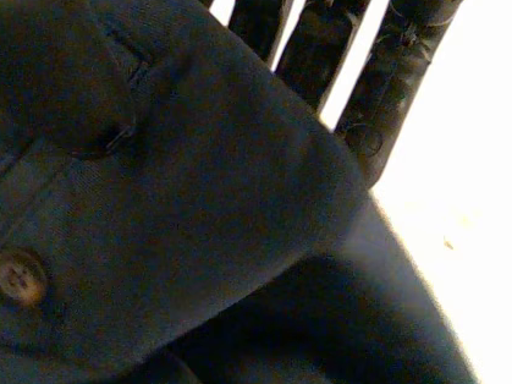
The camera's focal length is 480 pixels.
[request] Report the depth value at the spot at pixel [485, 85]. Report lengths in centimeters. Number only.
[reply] 47.1
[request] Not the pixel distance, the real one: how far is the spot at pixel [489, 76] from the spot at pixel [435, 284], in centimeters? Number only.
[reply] 20.4
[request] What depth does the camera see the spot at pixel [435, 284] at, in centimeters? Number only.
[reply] 49.3
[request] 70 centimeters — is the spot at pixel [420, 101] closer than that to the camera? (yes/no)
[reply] Yes.
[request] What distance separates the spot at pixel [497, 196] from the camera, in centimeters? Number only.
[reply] 47.9
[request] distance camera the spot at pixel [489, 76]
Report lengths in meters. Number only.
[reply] 0.469
